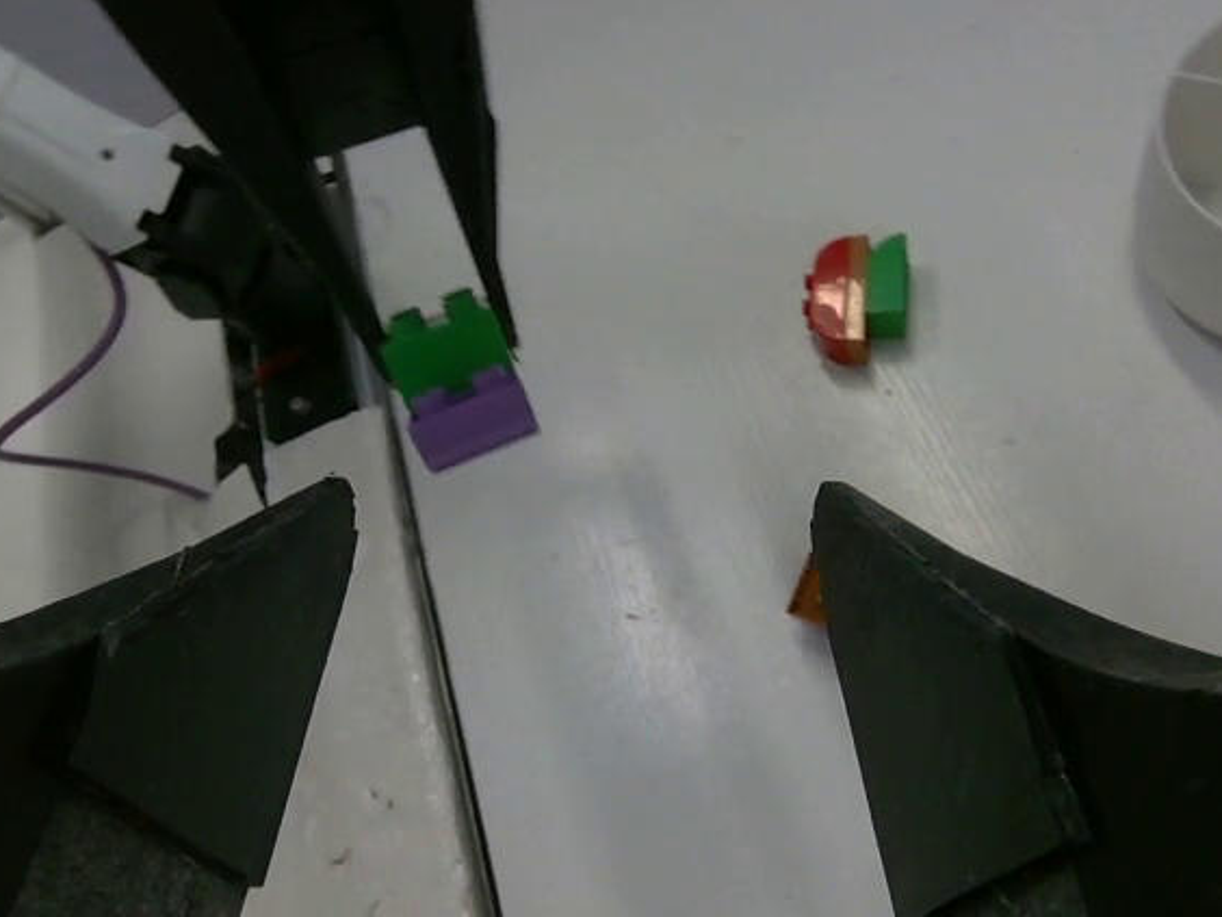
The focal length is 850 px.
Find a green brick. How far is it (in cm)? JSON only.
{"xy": [427, 354], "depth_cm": 23.0}
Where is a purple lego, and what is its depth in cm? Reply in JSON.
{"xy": [456, 428], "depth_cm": 22.0}
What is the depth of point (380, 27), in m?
0.219
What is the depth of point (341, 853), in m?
0.451
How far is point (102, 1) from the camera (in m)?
0.169
